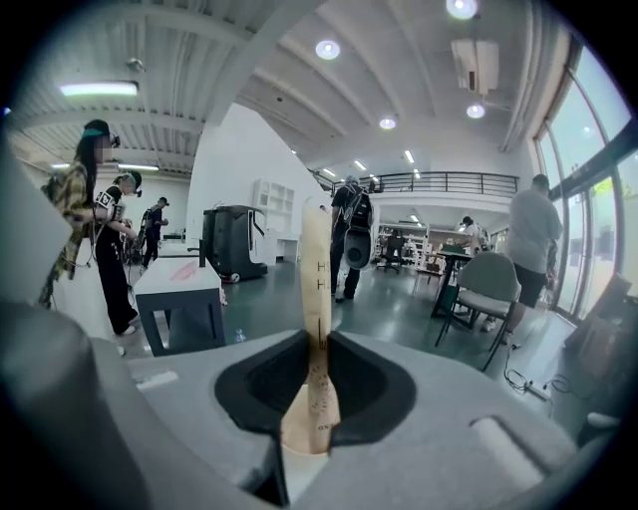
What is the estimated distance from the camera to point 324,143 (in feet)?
22.983

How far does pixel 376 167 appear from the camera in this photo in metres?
7.507

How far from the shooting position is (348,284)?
6.143 feet

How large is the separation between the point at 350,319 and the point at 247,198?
9.995 ft

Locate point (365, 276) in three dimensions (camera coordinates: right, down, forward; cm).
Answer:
(100.3, 45.1, 326.4)

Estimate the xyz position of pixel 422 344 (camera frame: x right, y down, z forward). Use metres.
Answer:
(0.842, 0.729, 0.998)

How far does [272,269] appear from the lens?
2976 mm

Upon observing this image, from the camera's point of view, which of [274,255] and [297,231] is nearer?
[274,255]

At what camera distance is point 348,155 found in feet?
21.571

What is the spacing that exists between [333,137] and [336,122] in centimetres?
97.8

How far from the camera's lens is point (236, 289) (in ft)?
5.732

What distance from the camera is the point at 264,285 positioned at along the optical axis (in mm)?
2040

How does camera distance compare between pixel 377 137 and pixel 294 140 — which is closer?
pixel 377 137

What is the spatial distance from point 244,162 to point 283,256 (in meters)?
2.508

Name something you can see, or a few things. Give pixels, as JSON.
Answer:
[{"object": "toothbrush", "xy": [317, 270]}]

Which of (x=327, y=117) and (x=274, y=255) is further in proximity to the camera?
(x=327, y=117)

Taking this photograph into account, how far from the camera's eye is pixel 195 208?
71.55 inches

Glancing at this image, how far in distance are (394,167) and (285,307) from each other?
29.334 ft
